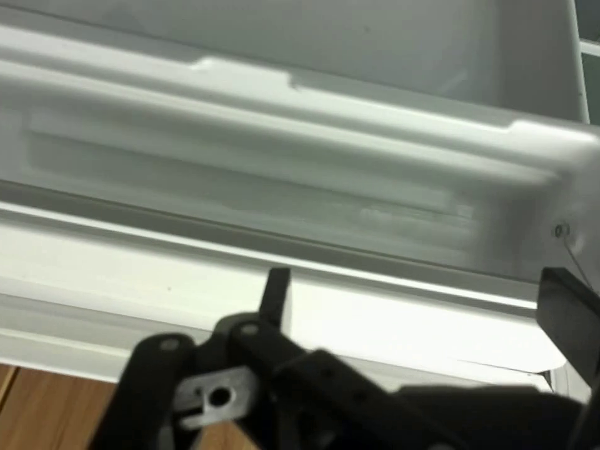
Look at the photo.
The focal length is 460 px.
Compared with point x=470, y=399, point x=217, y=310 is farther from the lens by 7.1 in.
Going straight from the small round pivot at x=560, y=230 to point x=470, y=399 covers 8.7 in.
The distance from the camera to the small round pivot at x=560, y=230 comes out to 10.7 in.
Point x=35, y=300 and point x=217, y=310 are 4.4 in apart.
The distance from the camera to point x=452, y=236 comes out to 12.6 in.
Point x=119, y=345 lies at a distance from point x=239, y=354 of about 7.8 in.
